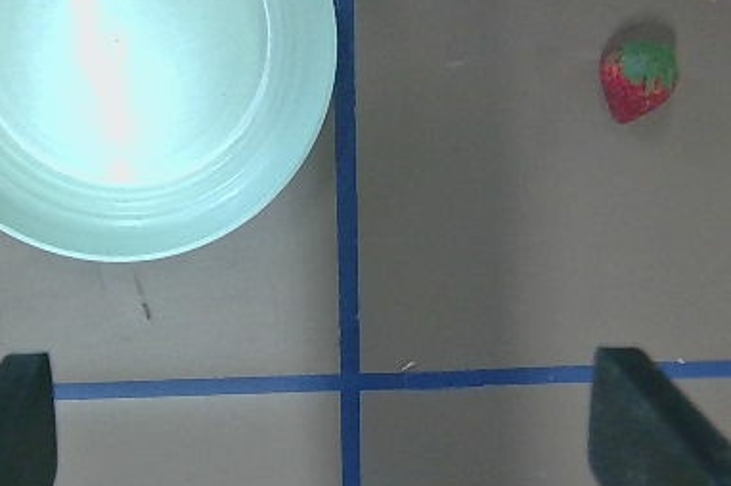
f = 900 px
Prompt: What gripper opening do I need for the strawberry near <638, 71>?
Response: About 3.2 centimeters.

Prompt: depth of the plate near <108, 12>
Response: About 39.6 centimeters.

